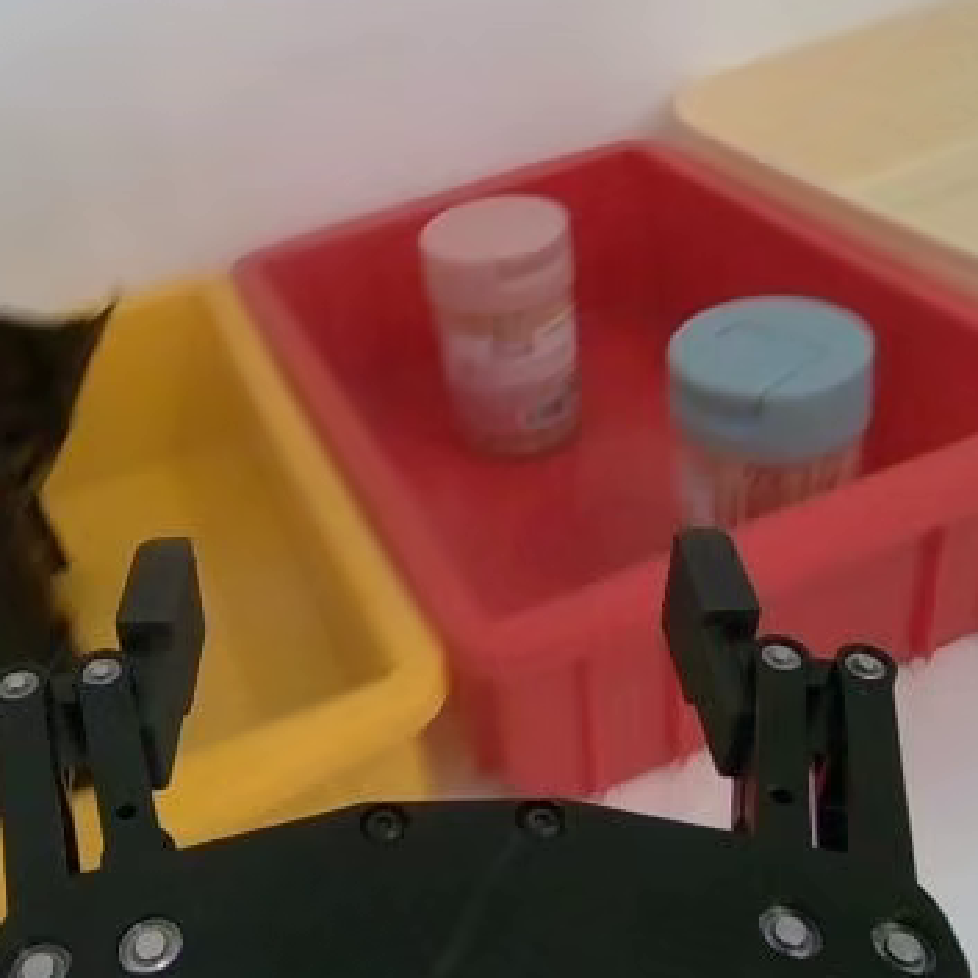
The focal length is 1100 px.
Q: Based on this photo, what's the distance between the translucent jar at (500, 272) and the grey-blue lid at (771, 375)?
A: Roughly 111 mm.
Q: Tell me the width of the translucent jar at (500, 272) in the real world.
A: Maybe 47 mm.
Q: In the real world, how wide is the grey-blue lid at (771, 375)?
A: Probably around 49 mm.
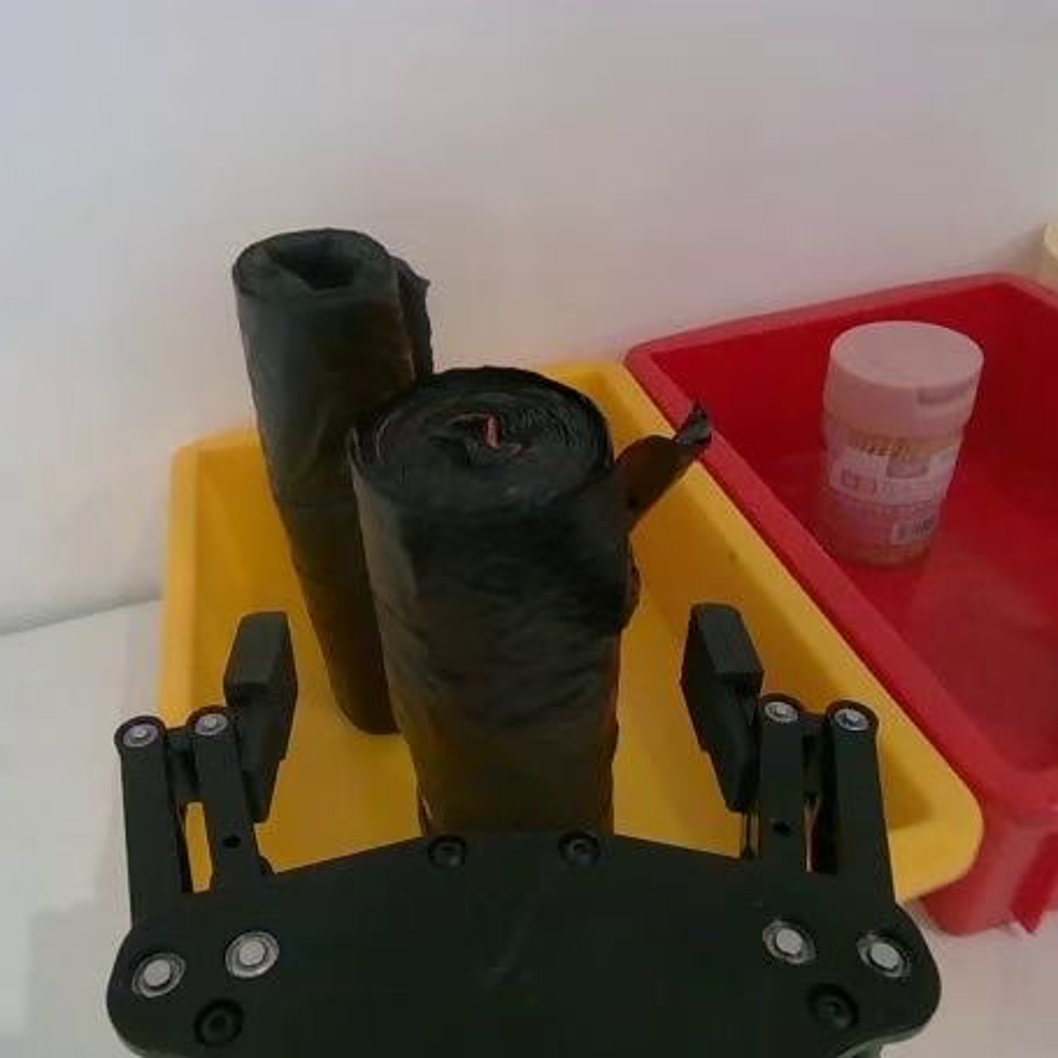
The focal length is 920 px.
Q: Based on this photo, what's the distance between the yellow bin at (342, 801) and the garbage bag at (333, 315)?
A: Roughly 160 mm.
